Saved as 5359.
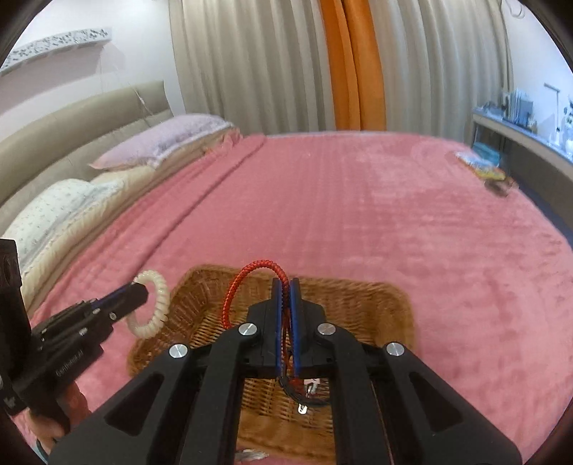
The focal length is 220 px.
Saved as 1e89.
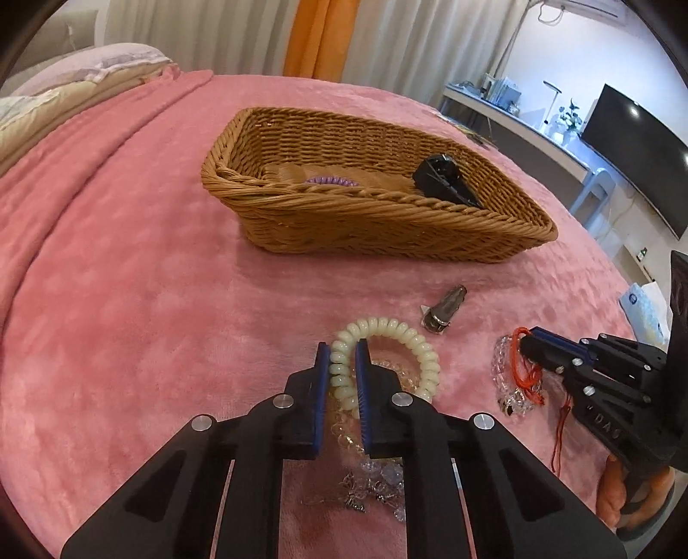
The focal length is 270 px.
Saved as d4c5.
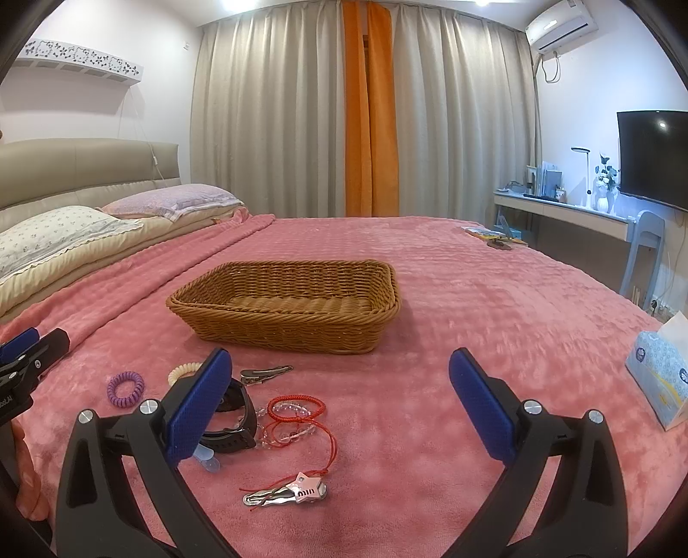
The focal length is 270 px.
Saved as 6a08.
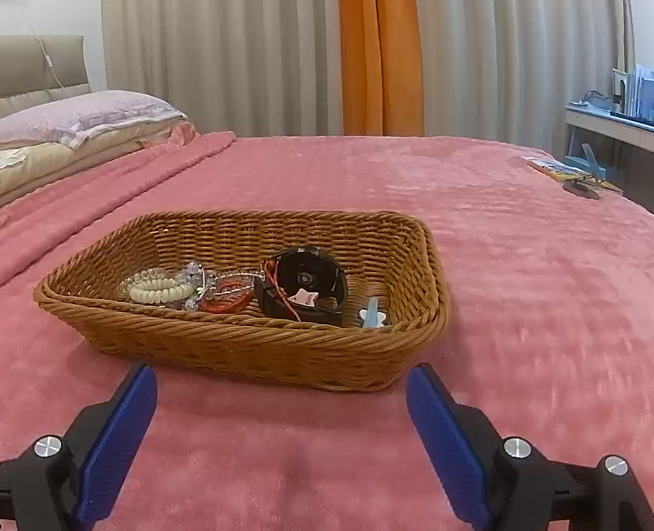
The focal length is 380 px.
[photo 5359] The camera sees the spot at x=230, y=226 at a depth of 19 inches.
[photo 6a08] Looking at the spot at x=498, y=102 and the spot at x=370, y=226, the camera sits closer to the spot at x=370, y=226.
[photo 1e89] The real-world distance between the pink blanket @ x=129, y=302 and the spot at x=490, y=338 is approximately 9 inches.
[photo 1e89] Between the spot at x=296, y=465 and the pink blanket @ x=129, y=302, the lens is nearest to the spot at x=296, y=465.
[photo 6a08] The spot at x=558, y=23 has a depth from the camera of 60 inches.
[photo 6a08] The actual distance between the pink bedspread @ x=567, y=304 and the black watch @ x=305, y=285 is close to 10 inches.
